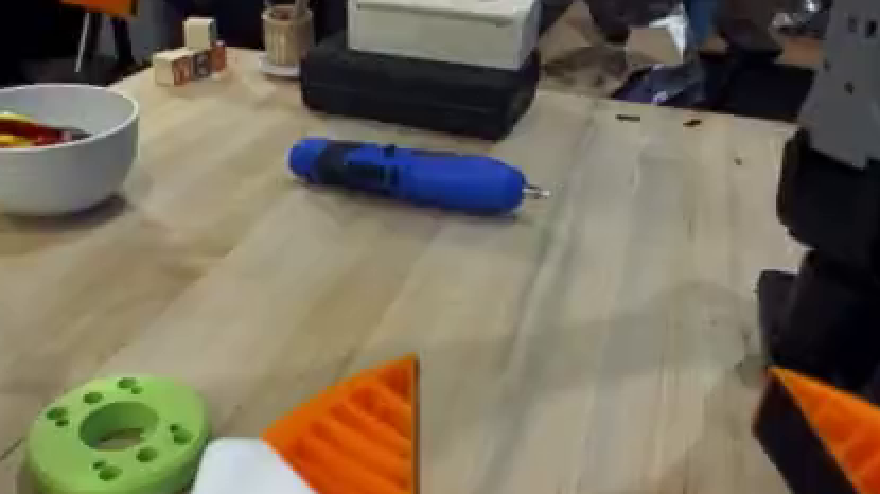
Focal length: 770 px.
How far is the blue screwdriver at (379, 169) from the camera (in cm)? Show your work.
True span ≈ 22.6 cm
Endpoints: (289, 155), (547, 195)
Span in pixels = √((547 − 289)² + (195 − 155)²) = 261 px
Distance from the camera = focal length × true span ÷ span in pixels = 770 × 22.6 ÷ 261 = 66.7 cm
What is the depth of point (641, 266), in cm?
58.8
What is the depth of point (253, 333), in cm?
49.5
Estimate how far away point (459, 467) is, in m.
0.40
